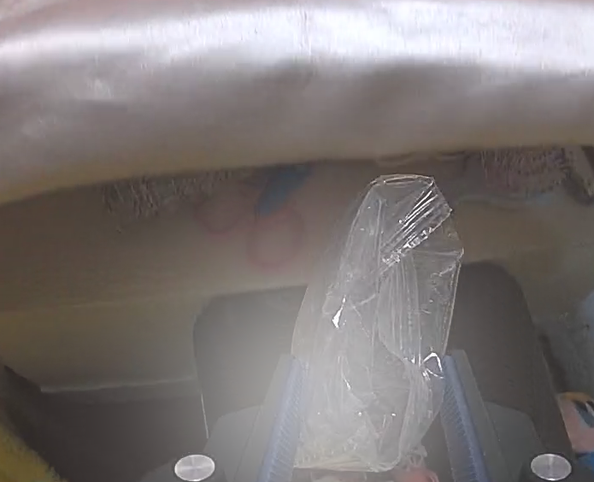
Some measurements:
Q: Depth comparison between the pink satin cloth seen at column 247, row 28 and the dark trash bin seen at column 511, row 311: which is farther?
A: The dark trash bin is farther.
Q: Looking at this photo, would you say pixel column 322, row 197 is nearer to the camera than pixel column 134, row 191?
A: no
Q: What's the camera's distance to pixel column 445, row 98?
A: Estimated at 16.0 cm.
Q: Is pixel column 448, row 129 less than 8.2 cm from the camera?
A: no
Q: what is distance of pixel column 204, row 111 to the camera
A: It's about 15.0 cm away.
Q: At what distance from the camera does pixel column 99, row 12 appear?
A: Somewhere near 15.4 cm.
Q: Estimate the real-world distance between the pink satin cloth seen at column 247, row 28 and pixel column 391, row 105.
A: About 5.1 cm, straight-line.
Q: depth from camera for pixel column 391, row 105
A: I'd estimate 15.8 cm.
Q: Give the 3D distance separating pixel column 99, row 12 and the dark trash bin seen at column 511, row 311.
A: 26.6 cm or so.
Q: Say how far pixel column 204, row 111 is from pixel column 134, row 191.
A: They're about 12.9 cm apart.
